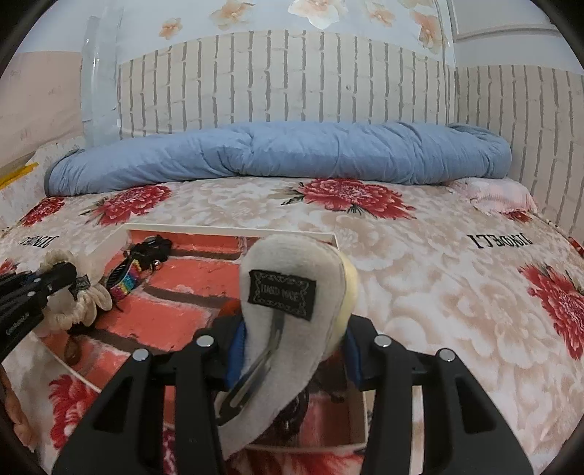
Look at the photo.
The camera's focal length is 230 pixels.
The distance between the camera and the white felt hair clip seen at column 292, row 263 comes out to 8.9cm.
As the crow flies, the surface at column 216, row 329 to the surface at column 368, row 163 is 61.1cm.
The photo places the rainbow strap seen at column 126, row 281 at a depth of 20.3cm.
